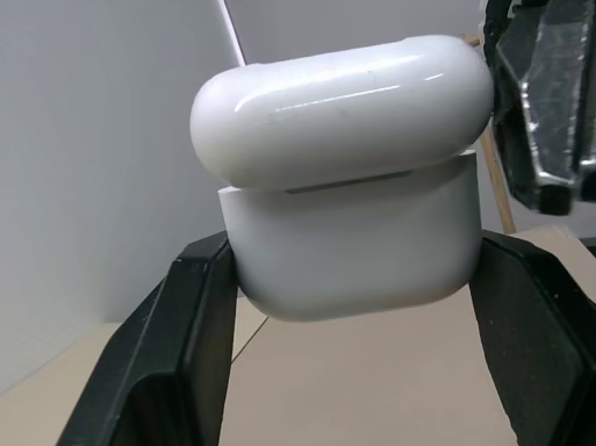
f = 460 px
### distance camera point (519, 280)
Measure in mm. A rough figure will do. Just the number.
74

### For this image, determine the depth of point (324, 223). Measure in mm. A rough figure will do. Just the number.
83

### How far away does point (160, 315) sit from the point where this was shot? Measure in mm. A rough figure will do. Just the number.
67

### 59 millimetres: is point (366, 241) farther than that from the camera? Return a boolean.
true

